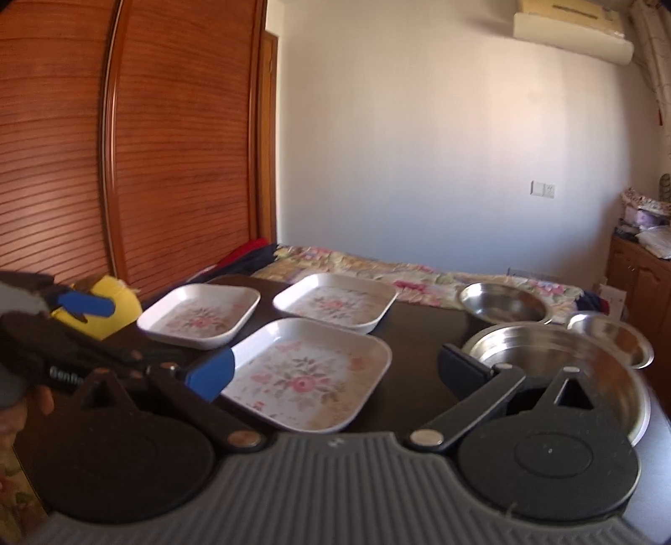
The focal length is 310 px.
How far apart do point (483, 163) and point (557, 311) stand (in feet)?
4.053

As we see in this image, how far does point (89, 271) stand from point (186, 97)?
66.1cm

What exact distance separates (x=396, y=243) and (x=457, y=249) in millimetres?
432

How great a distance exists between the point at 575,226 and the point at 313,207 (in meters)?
1.950

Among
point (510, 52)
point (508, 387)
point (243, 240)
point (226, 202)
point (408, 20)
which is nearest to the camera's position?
point (508, 387)

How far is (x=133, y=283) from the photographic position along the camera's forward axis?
2.618 ft

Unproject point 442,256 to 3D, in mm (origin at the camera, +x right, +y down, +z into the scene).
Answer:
(726, -136, 2084)

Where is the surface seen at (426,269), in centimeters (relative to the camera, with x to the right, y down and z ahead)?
(41.1, -2.8, 141.8)

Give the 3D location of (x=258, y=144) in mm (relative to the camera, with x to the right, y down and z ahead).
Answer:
(-359, -589, 1272)

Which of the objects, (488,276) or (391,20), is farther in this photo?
(391,20)

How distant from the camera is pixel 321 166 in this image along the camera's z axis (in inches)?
86.30

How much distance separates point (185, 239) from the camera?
3.274ft

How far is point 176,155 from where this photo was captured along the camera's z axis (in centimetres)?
88.6

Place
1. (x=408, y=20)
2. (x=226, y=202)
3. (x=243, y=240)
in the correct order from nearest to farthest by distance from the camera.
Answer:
1. (x=226, y=202)
2. (x=243, y=240)
3. (x=408, y=20)

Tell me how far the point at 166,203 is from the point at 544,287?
151.4 cm

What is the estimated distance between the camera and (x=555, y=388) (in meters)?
0.067

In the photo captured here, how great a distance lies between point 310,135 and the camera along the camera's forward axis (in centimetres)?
214.7

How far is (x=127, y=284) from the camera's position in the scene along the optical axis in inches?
30.40

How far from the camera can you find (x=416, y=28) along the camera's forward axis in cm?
164.2

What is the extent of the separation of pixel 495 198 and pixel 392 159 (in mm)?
760

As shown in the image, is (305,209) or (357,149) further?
(305,209)

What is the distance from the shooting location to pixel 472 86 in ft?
5.456
